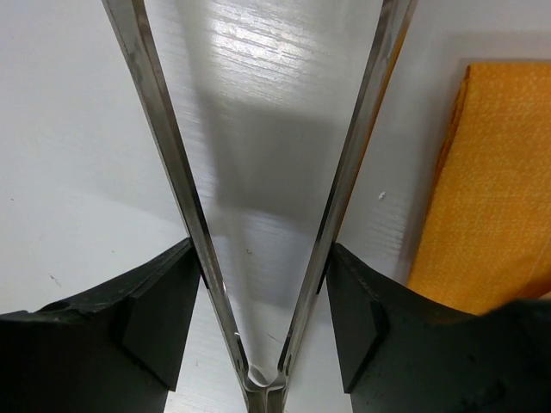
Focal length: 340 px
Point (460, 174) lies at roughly 12cm from the camera.
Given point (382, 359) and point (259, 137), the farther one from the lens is point (259, 137).
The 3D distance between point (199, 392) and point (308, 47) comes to 21cm.
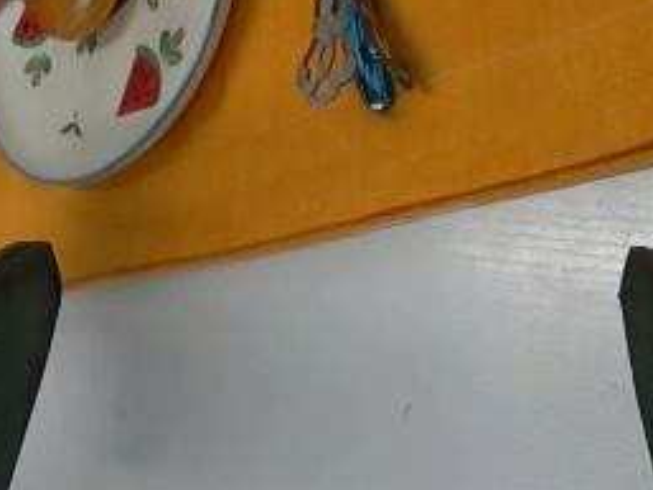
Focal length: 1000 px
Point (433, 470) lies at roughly 36cm from the camera.
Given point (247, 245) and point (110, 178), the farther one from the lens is point (110, 178).
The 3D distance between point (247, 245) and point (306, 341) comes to 5cm.
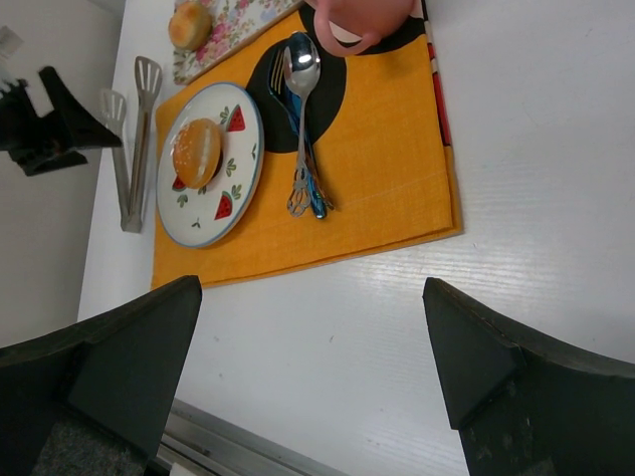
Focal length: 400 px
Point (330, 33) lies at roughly 29cm from the camera.
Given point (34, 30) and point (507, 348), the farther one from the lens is point (34, 30).
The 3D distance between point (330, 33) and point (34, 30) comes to 68cm.
